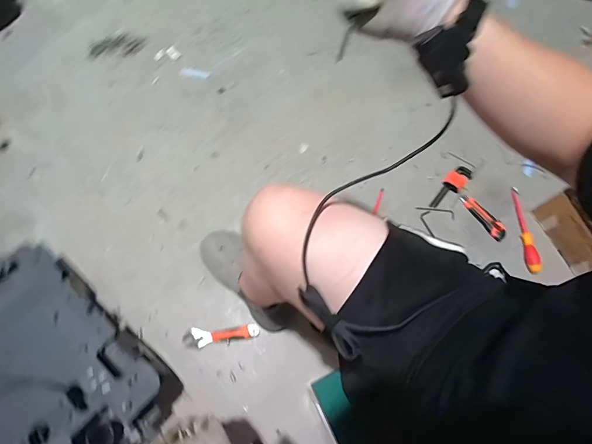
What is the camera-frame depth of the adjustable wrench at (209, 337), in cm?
89.2
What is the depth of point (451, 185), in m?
1.075
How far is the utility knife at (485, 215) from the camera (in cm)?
104.6
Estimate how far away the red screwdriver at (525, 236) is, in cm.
102.9
